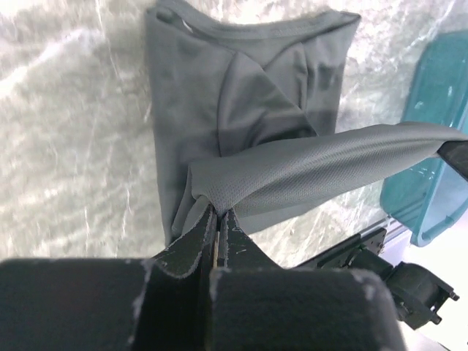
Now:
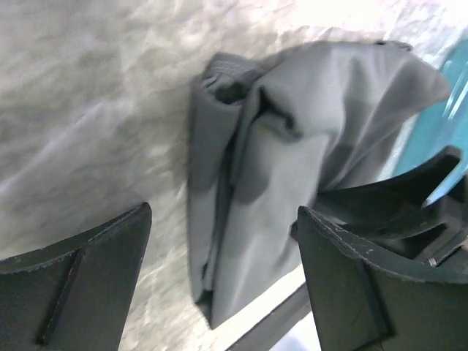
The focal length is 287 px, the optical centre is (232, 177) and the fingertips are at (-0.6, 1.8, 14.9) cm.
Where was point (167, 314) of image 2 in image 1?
[142, 236]
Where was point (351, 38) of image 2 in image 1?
[295, 13]
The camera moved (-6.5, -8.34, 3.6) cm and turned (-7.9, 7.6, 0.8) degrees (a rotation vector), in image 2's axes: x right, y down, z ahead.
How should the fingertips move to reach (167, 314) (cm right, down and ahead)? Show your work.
Same point in image 1: (142, 236)
Lens distortion: small
Corrected for the turn = (142, 236) rotated by (7.9, -7.6, -0.8) degrees = (101, 199)
Parallax in y = 199 - 314 = -115 px
Pixels from centre = 199 - 177 = 22 px
Depth = (focal length * move down - pixels from centre * move ahead) / parallax = (287 * (-8.34) - 22 * 3.6) / (-115) = (-2393.58 - 79.2) / (-115) = -2472.78 / (-115) = 21.5 cm
Right of the camera = (x - centre x) * depth / focal length = (167 - 232) * 21.5 / 287 = -4.9 cm
Down from the camera = (y - centre y) * depth / focal length = (314 - 177) * 21.5 / 287 = 10.3 cm
From the fingertips = (right, down, depth) - fingertips = (-4.9, 10.3, 21.5) - (-0.6, 1.8, 14.9) = (-4.3, 8.5, 6.6) cm
Would the fingertips close on that exact spot? no
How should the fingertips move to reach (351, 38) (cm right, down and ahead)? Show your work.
Same point in image 1: (295, 13)
Lens distortion: small
Corrected for the turn = (295, 13) rotated by (7.9, -7.6, -0.8) degrees = (257, -41)
Parallax in x = 257 - 351 = -94 px
Pixels from centre = 257 - 232 = 25 px
Depth = (focal length * move right - pixels from centre * move ahead) / parallax = (287 * (-6.5) - 25 * 3.6) / (-94) = (-1865.5 - 90) / (-94) = -1955.5 / (-94) = 20.8 cm
Right of the camera = (x - centre x) * depth / focal length = (351 - 232) * 20.8 / 287 = 8.6 cm
Down from the camera = (y - centre y) * depth / focal length = (38 - 177) * 20.8 / 287 = -10.1 cm
From the fingertips = (right, down, depth) - fingertips = (8.6, -10.1, 20.8) - (-0.6, 1.8, 14.9) = (9.2, -11.9, 5.9) cm
Would the fingertips close on that exact spot? no
